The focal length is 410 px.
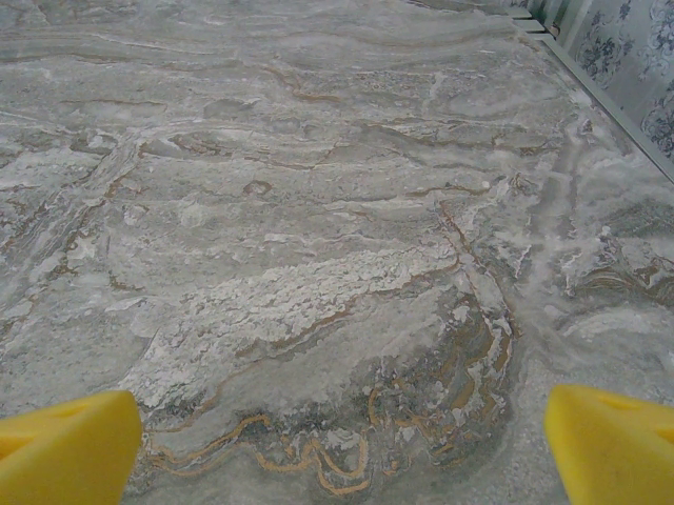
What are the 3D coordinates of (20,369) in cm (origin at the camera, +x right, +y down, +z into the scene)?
(-12.0, 4.4, 15.4)

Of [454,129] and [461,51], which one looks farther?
[461,51]

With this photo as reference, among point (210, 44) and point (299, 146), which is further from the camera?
point (210, 44)

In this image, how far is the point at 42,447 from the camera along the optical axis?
0.220ft

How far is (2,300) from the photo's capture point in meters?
0.17

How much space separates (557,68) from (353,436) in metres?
0.31

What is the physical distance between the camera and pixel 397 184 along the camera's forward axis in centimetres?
22.5

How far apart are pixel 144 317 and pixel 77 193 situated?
9.0cm

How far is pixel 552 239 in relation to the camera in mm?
204

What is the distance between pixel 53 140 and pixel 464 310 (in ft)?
0.81

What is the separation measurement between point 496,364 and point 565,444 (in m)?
0.08

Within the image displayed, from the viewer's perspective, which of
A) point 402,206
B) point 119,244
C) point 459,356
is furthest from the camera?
point 402,206

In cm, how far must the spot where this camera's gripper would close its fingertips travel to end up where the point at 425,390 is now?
7.2

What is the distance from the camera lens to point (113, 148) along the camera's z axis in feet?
0.77

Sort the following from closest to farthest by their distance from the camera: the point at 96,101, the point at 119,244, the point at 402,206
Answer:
1. the point at 119,244
2. the point at 402,206
3. the point at 96,101

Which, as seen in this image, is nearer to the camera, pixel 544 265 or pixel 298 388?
pixel 298 388

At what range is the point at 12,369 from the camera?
0.15 meters

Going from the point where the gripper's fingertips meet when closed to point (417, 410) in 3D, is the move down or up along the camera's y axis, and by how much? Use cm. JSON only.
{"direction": "down", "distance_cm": 2.3}

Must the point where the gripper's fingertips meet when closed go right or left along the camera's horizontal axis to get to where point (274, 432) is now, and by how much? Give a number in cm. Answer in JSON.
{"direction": "left", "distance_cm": 2.4}

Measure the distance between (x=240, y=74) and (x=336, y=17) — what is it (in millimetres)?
118

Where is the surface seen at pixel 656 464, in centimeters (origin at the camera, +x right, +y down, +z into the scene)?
(4.9, 3.3, 6.3)

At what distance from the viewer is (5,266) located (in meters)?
0.18

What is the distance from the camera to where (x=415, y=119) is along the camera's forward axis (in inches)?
10.30

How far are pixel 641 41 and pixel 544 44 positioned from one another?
0.07 meters

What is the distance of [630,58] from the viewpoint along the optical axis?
35.6 centimetres

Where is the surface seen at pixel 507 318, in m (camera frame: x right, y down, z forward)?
(0.072, 0.028, 0.176)

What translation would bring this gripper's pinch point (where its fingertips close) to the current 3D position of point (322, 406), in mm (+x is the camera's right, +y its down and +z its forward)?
(-7, 21, 57)
